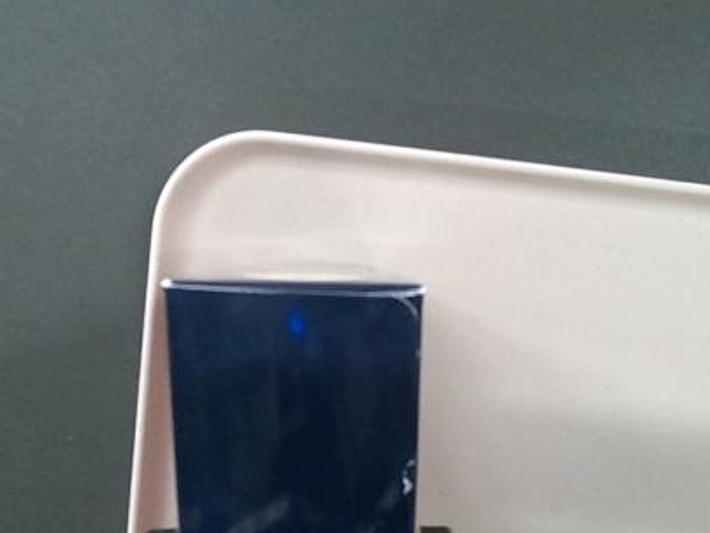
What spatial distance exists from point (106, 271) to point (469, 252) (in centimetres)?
12.1

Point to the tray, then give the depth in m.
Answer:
(651, 424), 0.224 m

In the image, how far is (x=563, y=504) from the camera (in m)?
0.224

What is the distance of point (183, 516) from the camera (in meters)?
0.127

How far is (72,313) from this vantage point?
0.224 meters

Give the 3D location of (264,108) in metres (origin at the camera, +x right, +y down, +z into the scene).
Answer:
(-0.029, -0.051, 0.224)

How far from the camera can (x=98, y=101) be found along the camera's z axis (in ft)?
0.731

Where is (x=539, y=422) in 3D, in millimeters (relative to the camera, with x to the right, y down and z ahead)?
(62, 53, 224)

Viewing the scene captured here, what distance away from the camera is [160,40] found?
0.731 feet

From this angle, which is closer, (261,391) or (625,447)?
(261,391)

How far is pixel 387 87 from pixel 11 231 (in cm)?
13.3

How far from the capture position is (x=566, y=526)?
0.736 ft

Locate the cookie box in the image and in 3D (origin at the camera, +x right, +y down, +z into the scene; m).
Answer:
[294, 460], at (-0.012, 0.037, 0.125)

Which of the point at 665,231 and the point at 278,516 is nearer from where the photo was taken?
the point at 278,516

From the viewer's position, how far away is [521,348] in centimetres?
22.3

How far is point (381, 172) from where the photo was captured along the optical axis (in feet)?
0.730

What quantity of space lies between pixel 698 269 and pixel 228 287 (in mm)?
169

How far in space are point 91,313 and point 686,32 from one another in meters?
0.215
